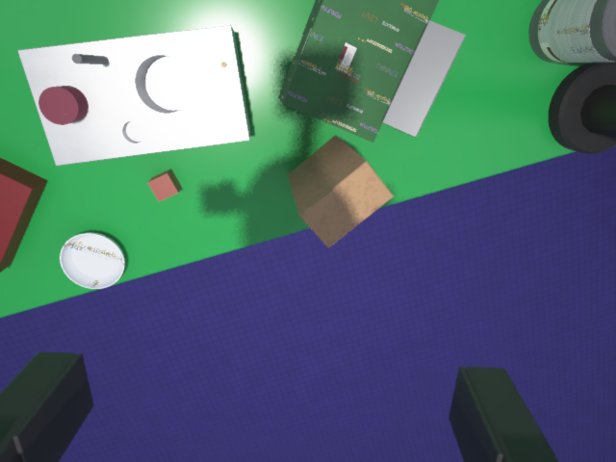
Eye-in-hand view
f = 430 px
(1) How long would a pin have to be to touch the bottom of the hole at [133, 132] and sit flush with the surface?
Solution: About 11 mm
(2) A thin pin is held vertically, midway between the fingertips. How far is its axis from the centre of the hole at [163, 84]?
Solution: About 101 mm
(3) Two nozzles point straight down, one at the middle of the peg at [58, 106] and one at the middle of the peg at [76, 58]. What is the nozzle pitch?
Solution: About 45 mm
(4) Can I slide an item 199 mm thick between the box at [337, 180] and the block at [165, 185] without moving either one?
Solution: No
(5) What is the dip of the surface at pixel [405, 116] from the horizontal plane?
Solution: About 22°
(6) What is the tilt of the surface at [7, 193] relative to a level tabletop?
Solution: About 0°
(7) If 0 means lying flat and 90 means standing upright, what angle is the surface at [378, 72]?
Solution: About 0°
